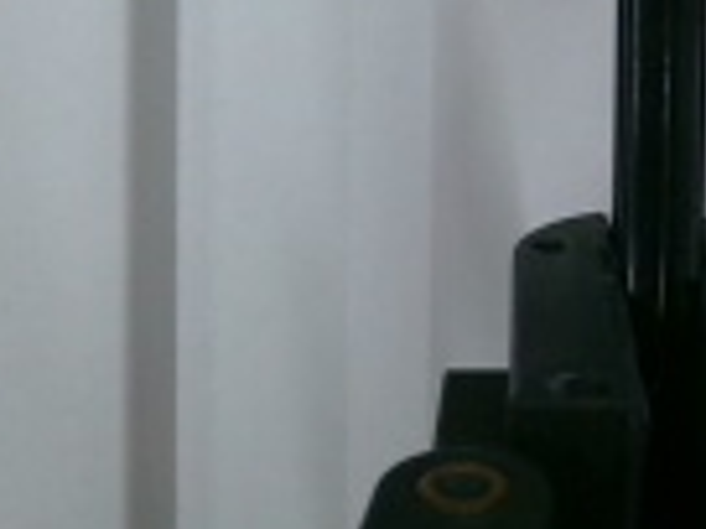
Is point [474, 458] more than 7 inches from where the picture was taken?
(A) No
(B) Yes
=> (A) No
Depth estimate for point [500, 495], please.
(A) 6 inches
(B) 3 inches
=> (B) 3 inches
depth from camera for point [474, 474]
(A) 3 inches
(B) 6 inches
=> (A) 3 inches
